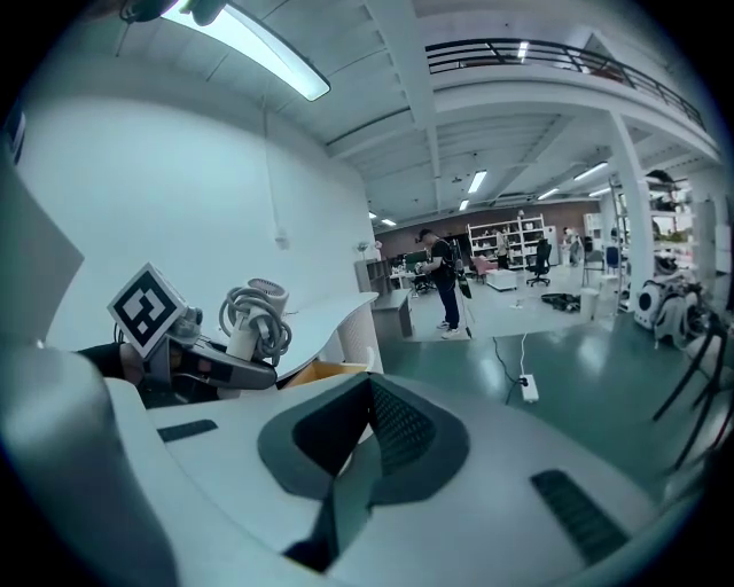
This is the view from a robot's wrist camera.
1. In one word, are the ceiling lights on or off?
On
2. closer one? the point at pixel column 321, row 373 / the spot at column 267, row 273
Tell me briefly.
Going with the point at pixel column 321, row 373.
3. How far back from the lens is the spot at column 399, row 297? Roughly is fine. Tell me briefly.
2.3 meters, roughly.
4. Quick check: how far is the point at pixel column 321, row 373 from the point at pixel column 255, row 317? Roughly is fine. Tell me briefly.
It's about 0.6 meters.
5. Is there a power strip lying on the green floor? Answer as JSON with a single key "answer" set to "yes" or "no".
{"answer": "yes"}
6. distance the spot at column 422, row 153 and the spot at column 399, row 297
Roughly is fine. Tell me briefly.
Straight line: 2.3 meters.
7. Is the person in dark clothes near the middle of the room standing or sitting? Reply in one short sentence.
The person is standing.
